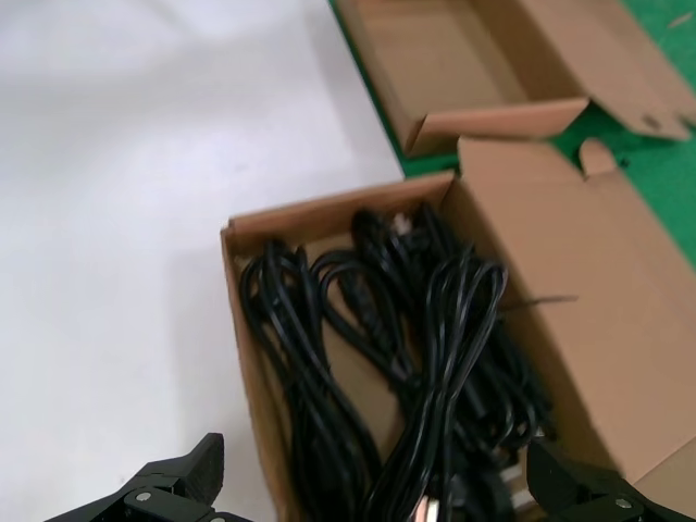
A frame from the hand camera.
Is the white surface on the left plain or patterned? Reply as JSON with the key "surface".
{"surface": "plain"}
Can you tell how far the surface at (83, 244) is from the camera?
32.8 centimetres
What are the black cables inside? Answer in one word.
Box
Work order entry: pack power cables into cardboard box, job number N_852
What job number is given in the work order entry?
The job number is N_852.
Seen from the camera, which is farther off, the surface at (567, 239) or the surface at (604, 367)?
The surface at (567, 239)
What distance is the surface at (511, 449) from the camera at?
28.7 centimetres
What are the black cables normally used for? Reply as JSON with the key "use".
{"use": "carrying electrical power to devices"}
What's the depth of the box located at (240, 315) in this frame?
27.5 centimetres
